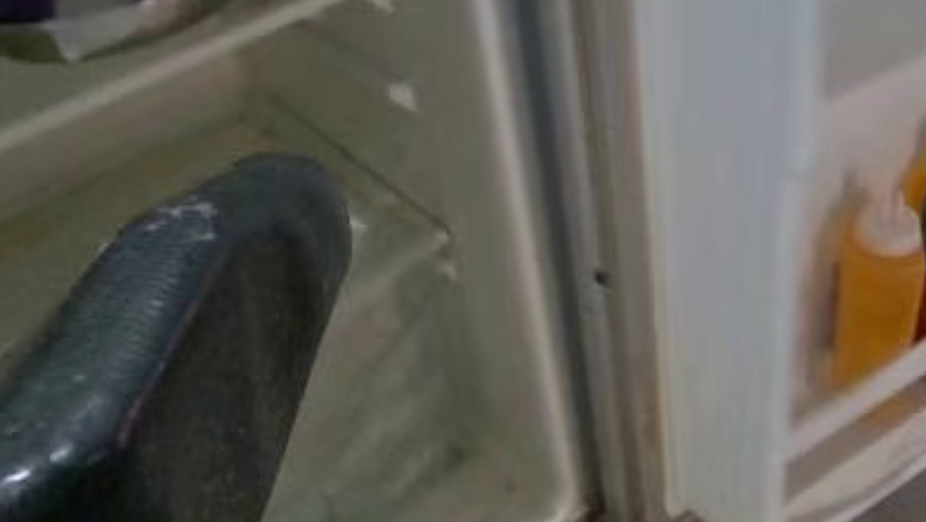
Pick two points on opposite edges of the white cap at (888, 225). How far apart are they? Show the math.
Physical size ≈ 4.2 cm
Edges: (888, 190), (888, 256)
Size in pixels = 256 - 190 = 66 px
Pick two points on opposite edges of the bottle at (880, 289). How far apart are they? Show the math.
Physical size ≈ 4.9 cm
Edges: (839, 285), (919, 293)
Size in pixels = √((919 - 839)² + (293 - 285)²) = 80 px
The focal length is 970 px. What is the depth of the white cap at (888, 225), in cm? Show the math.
Depth = focal length · physical size / size in pixels = 970 · 4.2 / 66 = 61.7 cm
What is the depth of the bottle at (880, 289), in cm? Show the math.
Depth = focal length · physical size / size in pixels = 970 · 4.9 / 80 = 59.4 cm
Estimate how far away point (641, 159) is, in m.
0.46
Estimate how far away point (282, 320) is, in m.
0.08
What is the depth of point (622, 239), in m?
0.50
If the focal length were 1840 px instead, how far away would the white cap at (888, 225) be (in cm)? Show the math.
Depth = focal length · physical size / size in pixels = 1840 · 4.2 / 66 = 117.1 cm
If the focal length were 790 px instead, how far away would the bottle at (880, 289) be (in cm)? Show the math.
Depth = focal length · physical size / size in pixels = 790 · 4.9 / 80 = 48.4 cm
